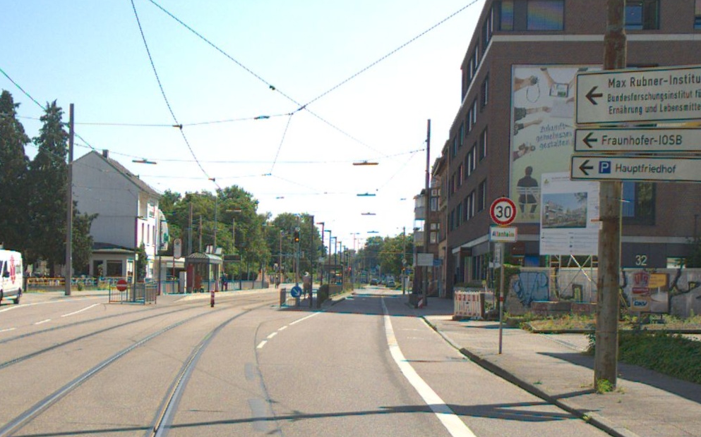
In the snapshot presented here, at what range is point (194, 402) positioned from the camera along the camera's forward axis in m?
13.9

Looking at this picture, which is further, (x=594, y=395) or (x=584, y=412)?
(x=594, y=395)

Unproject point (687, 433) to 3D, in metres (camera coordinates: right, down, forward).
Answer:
(3.56, 2.17, 12.02)

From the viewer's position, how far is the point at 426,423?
12491 millimetres

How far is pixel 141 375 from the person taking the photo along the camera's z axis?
56.8 feet

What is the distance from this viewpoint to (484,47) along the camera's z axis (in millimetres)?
71174

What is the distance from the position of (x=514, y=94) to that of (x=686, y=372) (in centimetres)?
4610

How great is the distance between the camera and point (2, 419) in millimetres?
11775

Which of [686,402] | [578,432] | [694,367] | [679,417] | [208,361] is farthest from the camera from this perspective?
[208,361]

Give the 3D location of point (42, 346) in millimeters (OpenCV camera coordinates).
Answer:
(-6535, 2583, 23933)

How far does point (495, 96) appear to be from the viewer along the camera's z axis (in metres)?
64.1

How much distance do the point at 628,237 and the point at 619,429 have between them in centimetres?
5210

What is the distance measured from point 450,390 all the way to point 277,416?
4.64 metres

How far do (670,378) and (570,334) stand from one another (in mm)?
15913

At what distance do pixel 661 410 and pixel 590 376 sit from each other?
4.94 metres

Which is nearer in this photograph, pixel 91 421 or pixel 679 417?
pixel 91 421

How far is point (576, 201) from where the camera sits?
43075 mm

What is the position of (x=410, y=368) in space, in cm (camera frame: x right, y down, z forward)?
(111, 264, 2097)

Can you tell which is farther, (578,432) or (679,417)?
(679,417)

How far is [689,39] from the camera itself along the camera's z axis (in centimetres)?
6311

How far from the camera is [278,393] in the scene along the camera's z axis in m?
15.1

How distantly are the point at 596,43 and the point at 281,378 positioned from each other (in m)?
49.8

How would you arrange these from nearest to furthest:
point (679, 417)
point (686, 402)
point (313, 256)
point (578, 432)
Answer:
point (578, 432), point (679, 417), point (686, 402), point (313, 256)
